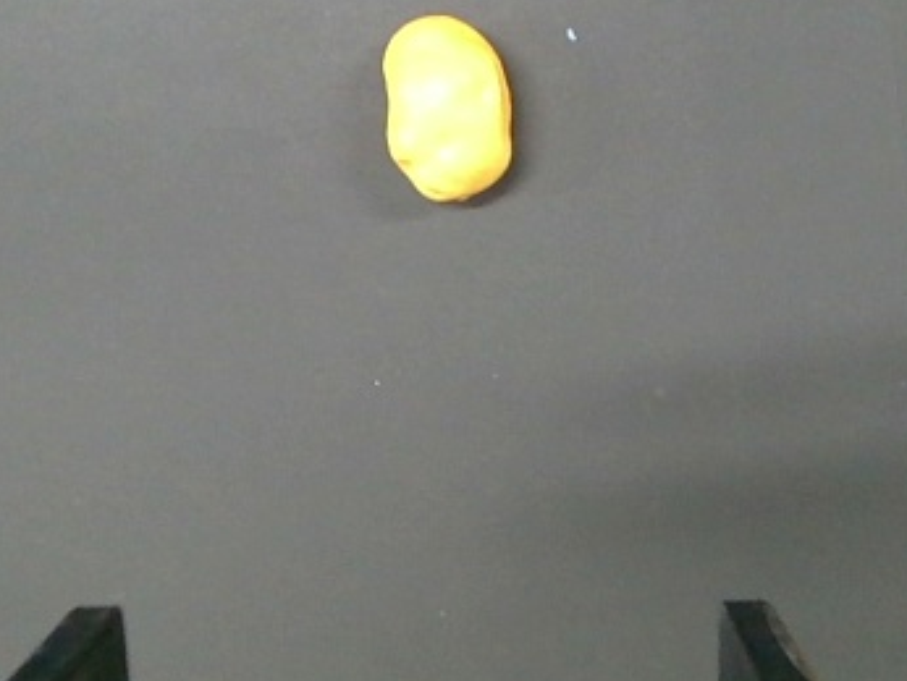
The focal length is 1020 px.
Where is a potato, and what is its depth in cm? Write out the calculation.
Location: (446, 108)
Edges: (443, 16), (455, 201)
Span in the image = √((455 - 443)² + (201 - 16)²) = 185 px
Actual span ≈ 9.5 cm
Distance from the camera = focal length × actual span / span in the image = 1020 × 9.5 / 185 = 52.4 cm
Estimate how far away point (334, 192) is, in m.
0.567
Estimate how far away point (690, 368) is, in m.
0.575
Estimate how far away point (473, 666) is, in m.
0.612
